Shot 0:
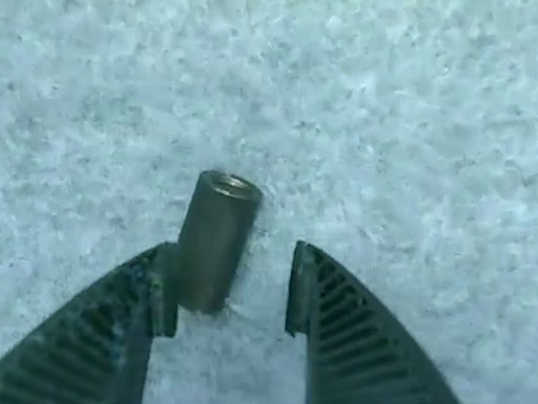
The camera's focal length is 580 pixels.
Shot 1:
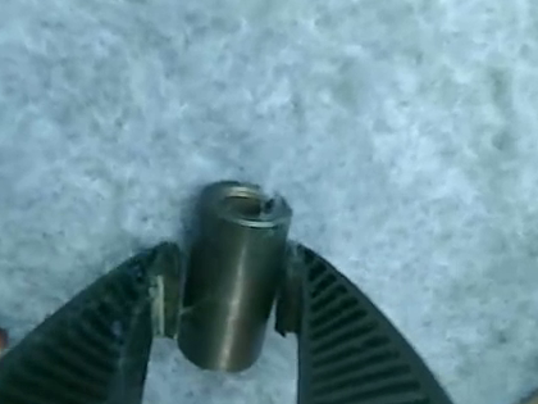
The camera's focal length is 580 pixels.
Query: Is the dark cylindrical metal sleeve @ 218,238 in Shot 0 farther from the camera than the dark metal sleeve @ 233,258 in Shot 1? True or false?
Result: true
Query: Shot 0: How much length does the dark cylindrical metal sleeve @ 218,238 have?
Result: 0.037 metres
